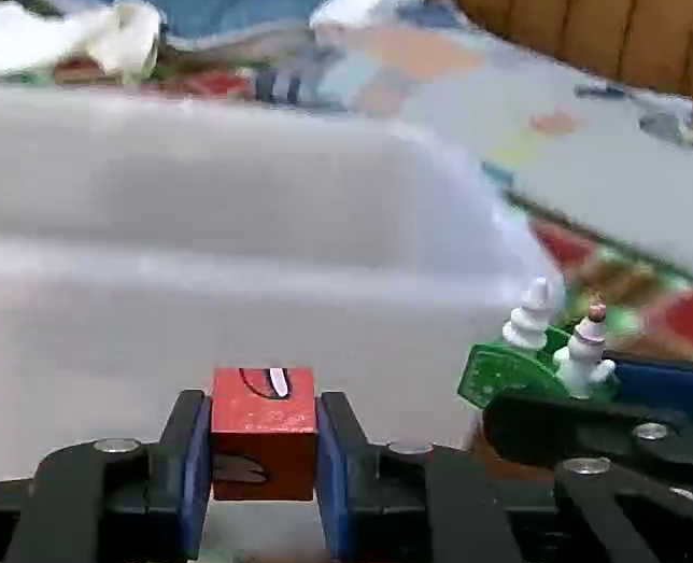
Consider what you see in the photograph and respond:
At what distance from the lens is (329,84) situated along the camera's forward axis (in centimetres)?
85.5

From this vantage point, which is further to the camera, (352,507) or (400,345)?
(400,345)

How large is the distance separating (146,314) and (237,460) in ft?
0.375

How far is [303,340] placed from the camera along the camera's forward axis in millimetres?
255

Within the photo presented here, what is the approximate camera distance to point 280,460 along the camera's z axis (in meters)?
0.137

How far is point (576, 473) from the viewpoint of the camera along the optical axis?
0.102m

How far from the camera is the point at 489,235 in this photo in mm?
311

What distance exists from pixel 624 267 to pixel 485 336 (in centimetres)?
38.1

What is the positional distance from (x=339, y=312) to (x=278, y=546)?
11.4 centimetres

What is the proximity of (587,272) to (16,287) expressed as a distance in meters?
0.463

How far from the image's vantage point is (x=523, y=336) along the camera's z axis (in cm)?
19.7

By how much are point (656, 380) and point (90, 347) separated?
168 millimetres

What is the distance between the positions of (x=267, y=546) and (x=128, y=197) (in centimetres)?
18.6

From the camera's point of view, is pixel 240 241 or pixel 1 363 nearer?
pixel 1 363

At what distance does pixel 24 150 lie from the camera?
0.369m

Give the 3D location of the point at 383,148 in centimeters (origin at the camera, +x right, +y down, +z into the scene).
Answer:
(1.9, -6.6, 39.7)

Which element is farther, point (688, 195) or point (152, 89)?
point (152, 89)

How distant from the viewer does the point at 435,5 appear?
1060 millimetres

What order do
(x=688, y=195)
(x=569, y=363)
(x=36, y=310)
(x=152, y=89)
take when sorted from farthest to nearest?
(x=152, y=89) > (x=688, y=195) > (x=36, y=310) > (x=569, y=363)

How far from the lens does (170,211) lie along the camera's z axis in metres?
0.396

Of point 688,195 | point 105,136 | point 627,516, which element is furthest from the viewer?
point 688,195

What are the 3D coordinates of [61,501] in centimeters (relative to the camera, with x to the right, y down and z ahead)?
(-3.2, 2.6, 8.6)

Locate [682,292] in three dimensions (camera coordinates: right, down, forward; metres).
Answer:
(0.257, 0.011, 0.576)
